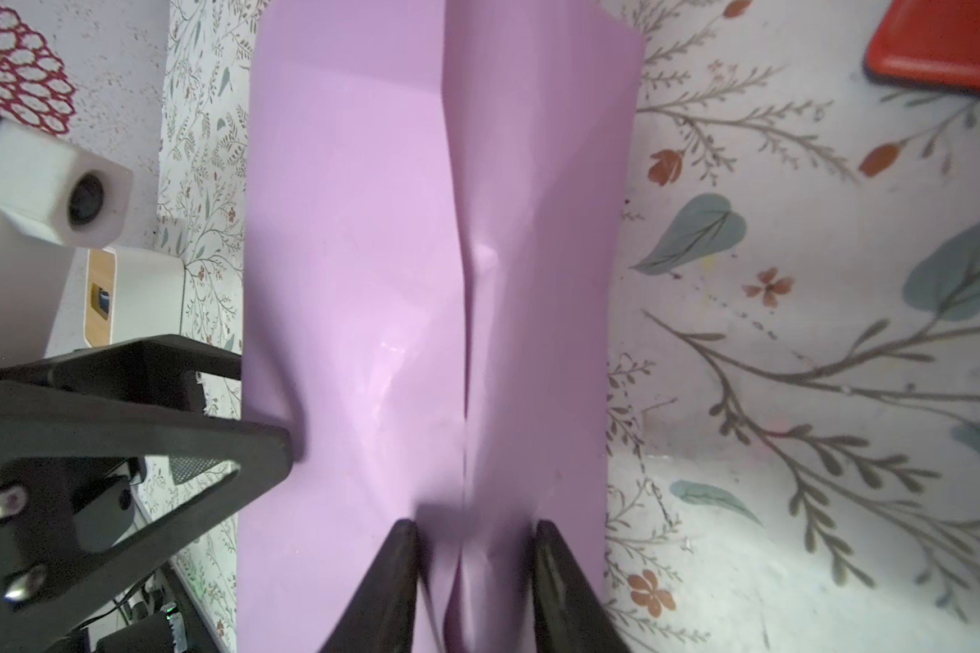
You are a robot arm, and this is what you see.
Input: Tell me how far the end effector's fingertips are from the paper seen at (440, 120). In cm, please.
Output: 9.2
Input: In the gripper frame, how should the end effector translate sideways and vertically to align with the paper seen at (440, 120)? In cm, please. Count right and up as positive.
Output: -0.6, 8.8
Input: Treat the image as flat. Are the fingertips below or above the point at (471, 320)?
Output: below
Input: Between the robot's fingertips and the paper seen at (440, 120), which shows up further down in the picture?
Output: the robot's fingertips
